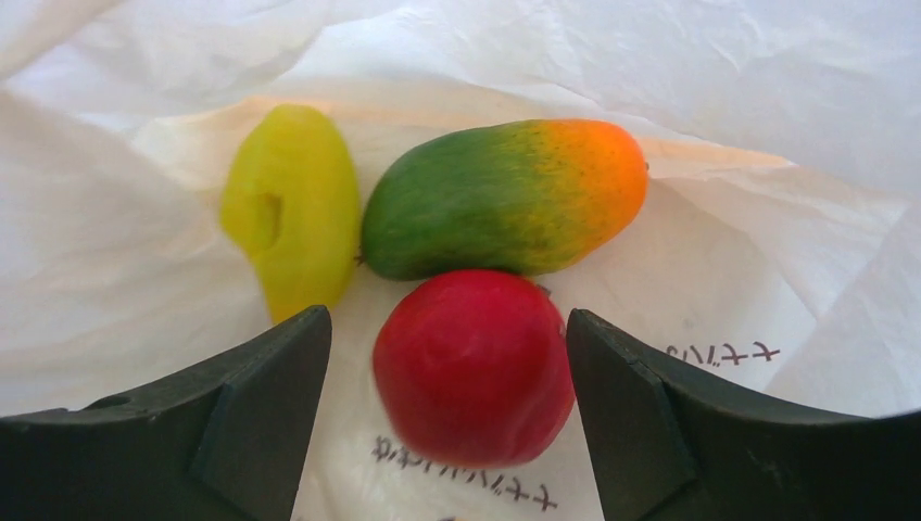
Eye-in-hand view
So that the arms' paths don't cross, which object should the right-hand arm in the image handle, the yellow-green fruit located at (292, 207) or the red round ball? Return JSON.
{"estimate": "the red round ball"}
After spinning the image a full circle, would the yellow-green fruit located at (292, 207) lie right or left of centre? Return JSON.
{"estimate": "left"}
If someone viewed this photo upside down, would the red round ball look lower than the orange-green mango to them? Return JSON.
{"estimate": "no"}
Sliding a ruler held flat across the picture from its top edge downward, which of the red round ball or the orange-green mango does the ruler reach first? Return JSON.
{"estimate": "the orange-green mango"}
